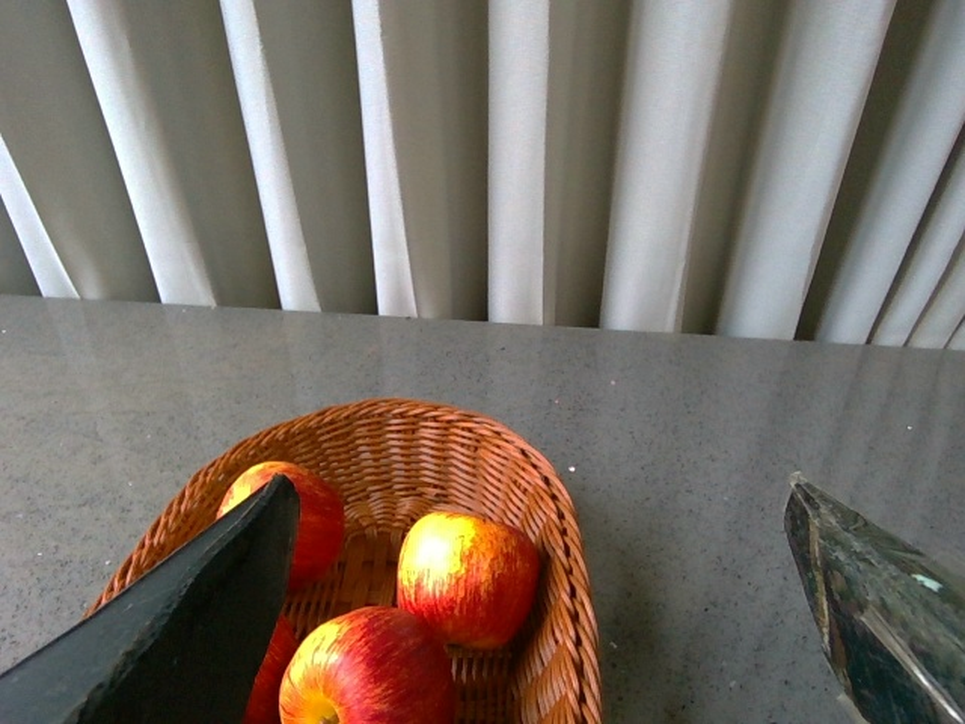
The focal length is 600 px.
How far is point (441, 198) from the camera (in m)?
0.631
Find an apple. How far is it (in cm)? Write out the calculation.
Location: (373, 667)
Opposite edges: (290, 665), (450, 665)
Size in pixels = 450 − 290 = 160 px
Real size ≈ 6.8 cm
Distance = focal length × real size / size in pixels = 600 × 6.8 / 160 = 25.5 cm
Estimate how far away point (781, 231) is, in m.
0.603
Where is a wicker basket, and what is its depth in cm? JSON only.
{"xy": [403, 459], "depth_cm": 43.0}
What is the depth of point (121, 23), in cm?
55.2
